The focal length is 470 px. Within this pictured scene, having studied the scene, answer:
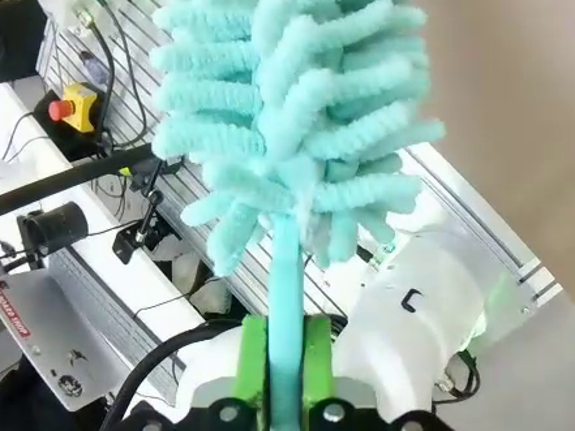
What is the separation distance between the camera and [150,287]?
0.818 metres

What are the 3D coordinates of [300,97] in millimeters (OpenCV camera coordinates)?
(3, -26, 100)

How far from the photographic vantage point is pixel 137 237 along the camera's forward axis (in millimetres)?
800

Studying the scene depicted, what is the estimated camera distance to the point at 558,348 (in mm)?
1219

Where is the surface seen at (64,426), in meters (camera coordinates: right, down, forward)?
(-0.768, 0.726, 1.387)

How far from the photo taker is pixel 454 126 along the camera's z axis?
40.7 centimetres

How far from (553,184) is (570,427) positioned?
135.5cm

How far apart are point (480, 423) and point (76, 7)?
1702 millimetres

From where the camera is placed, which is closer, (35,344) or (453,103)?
(453,103)

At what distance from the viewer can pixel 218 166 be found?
0.363 ft

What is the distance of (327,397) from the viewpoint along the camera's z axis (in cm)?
10.6

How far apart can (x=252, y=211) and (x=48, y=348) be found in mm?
914

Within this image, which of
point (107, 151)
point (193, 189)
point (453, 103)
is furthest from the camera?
point (107, 151)

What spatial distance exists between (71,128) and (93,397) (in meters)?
0.554

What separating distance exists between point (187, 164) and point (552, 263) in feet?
1.985

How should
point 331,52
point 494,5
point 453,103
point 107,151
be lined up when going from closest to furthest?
point 331,52 → point 494,5 → point 453,103 → point 107,151

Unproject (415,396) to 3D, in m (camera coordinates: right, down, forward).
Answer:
(0.112, 0.156, 0.377)

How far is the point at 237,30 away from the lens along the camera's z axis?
0.110m

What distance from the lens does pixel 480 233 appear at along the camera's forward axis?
0.562m

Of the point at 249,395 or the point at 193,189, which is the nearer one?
the point at 249,395

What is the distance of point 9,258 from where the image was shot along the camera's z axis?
116.5cm

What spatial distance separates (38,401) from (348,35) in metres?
1.732

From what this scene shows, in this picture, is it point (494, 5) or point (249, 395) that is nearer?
point (249, 395)
